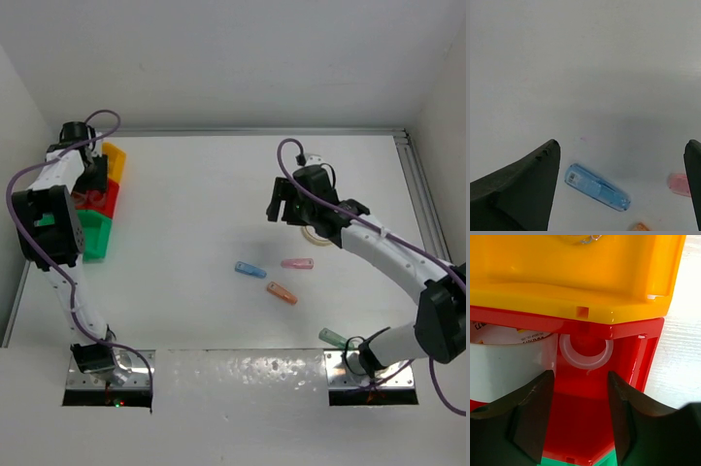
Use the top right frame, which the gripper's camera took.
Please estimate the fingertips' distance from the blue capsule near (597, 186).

I estimate 6.8 inches.

